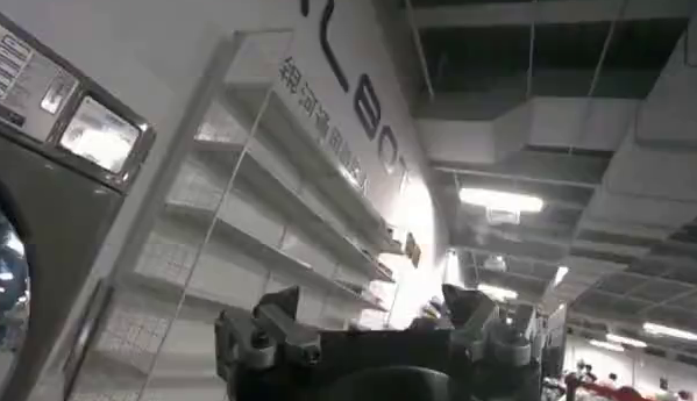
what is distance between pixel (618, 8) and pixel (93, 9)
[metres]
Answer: Roughly 4.117 metres.
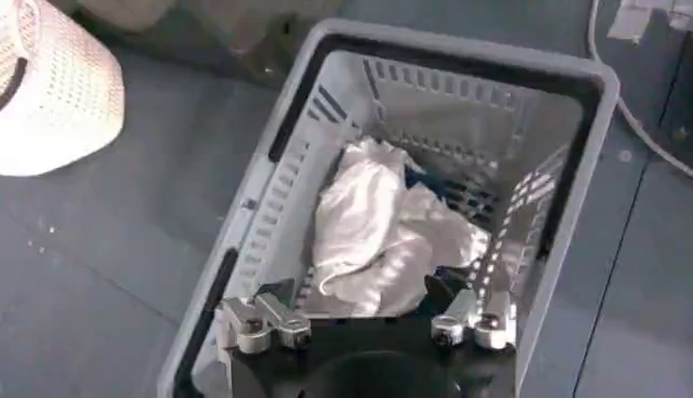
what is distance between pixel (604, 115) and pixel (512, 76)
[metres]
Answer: Roughly 0.189 metres.
